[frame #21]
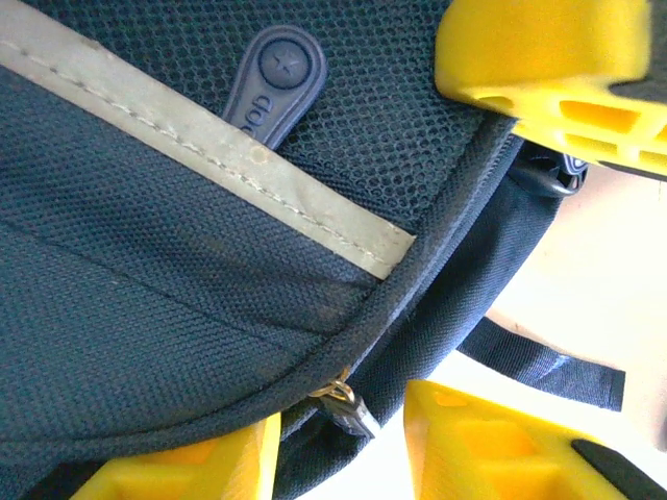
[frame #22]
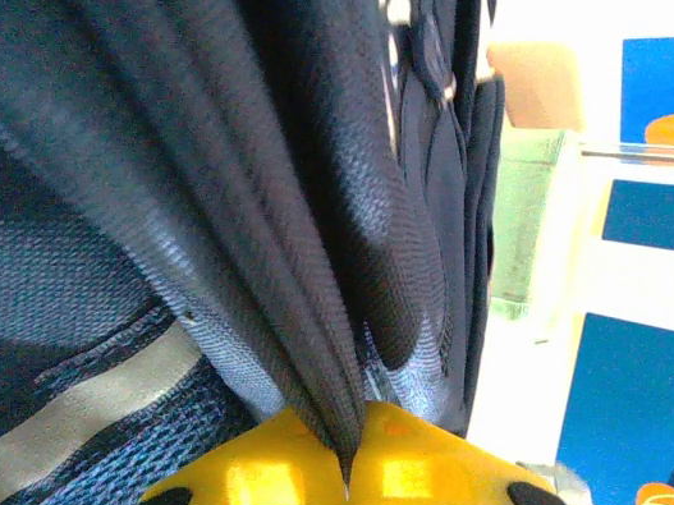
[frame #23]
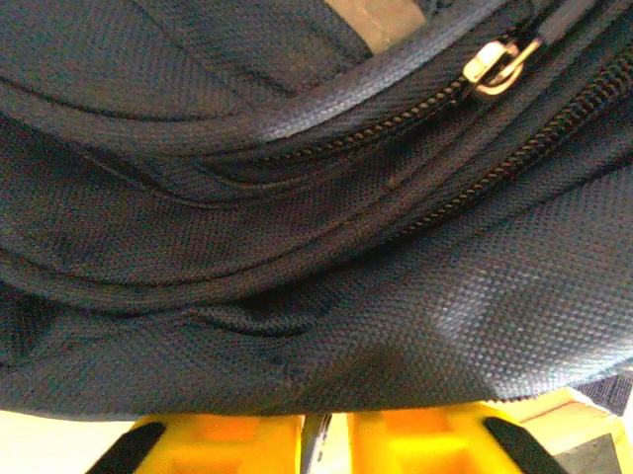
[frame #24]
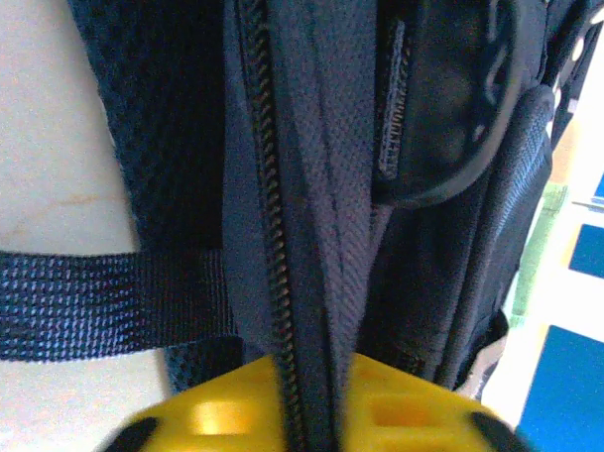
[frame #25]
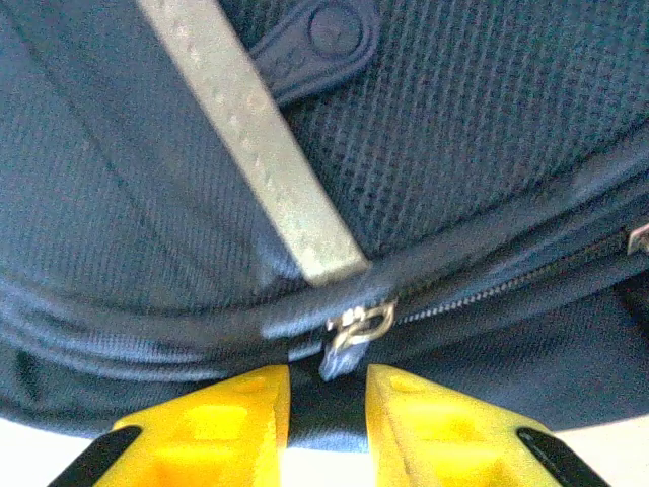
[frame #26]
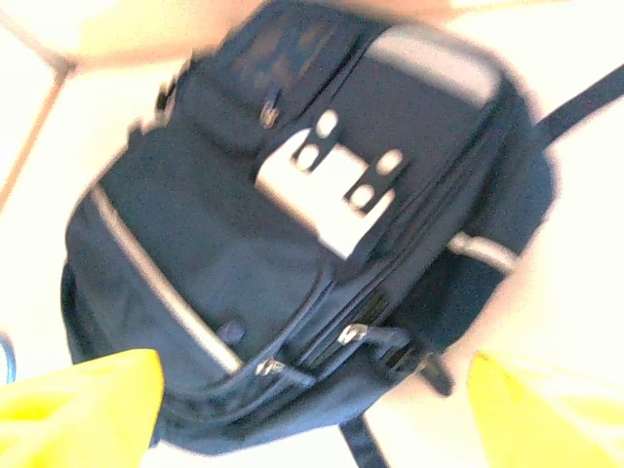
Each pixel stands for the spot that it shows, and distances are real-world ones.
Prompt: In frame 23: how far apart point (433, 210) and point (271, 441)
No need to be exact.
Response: 2 inches

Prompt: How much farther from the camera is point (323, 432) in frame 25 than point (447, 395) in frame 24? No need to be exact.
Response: 1 inch

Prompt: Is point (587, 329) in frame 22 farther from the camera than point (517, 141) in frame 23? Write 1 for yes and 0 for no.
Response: 1

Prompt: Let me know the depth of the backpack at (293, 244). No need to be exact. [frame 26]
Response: 11 inches

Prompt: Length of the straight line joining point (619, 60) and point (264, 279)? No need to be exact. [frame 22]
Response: 25 inches

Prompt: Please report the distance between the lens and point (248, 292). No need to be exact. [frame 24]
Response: 3 inches

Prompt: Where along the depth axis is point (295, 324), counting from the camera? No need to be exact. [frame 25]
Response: 3 inches

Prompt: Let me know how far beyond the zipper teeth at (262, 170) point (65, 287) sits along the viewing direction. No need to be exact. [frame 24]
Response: 1 inch

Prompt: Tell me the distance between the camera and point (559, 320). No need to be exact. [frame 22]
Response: 28 inches

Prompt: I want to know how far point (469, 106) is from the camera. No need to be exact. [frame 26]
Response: 11 inches

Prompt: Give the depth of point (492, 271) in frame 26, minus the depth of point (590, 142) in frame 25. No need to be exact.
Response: 7 inches

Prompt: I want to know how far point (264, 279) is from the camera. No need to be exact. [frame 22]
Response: 3 inches

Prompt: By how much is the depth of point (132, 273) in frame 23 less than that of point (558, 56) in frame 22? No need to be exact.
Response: 19 inches

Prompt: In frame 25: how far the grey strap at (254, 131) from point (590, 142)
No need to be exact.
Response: 2 inches

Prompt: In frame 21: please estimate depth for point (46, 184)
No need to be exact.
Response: 3 inches

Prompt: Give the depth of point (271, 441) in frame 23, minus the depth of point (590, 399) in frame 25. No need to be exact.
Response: -2 inches

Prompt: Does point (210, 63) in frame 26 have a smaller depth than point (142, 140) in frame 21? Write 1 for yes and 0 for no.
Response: 0

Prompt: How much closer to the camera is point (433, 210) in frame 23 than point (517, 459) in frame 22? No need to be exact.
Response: 25 inches

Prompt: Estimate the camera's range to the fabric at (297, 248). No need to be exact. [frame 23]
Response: 3 inches

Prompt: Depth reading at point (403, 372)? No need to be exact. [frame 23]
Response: 3 inches

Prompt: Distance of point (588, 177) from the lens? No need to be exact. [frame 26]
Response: 13 inches

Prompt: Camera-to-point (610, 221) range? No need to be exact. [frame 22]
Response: 29 inches

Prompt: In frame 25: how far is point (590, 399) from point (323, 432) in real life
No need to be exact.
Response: 3 inches

